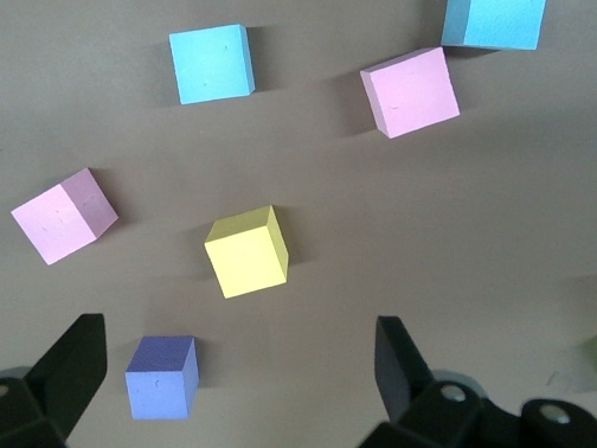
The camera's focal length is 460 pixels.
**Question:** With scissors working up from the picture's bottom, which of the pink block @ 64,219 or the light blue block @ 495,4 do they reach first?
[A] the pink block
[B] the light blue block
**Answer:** [A] the pink block

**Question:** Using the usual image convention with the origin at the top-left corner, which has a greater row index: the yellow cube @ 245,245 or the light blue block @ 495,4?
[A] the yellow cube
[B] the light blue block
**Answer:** [A] the yellow cube

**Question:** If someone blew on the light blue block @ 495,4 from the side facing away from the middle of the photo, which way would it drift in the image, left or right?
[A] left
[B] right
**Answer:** [A] left

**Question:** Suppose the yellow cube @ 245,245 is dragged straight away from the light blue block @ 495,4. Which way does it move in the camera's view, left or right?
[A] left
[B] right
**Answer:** [A] left

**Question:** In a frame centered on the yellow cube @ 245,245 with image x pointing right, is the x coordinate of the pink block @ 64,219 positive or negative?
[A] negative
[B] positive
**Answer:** [A] negative

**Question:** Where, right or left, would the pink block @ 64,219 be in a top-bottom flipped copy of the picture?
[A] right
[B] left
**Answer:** [B] left

